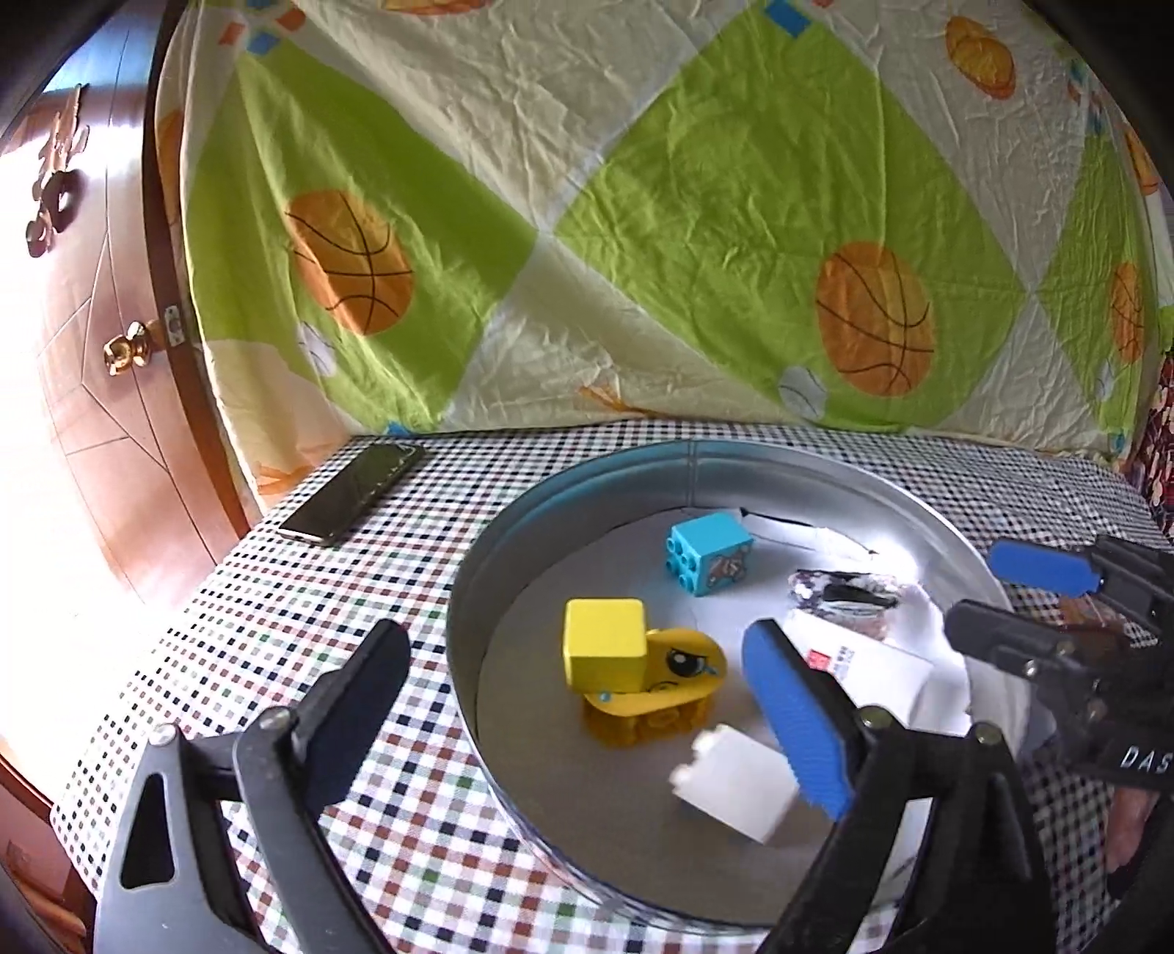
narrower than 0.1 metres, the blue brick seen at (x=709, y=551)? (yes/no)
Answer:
Yes
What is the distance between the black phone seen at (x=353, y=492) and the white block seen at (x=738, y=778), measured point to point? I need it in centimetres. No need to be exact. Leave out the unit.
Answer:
37
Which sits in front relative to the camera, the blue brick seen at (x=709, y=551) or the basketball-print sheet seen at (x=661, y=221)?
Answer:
blue brick
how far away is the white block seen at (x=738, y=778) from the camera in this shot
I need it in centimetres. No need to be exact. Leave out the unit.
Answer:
13
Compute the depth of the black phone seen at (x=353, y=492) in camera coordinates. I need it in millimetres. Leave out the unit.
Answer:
372
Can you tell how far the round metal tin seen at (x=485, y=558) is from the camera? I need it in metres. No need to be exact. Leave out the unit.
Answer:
0.22
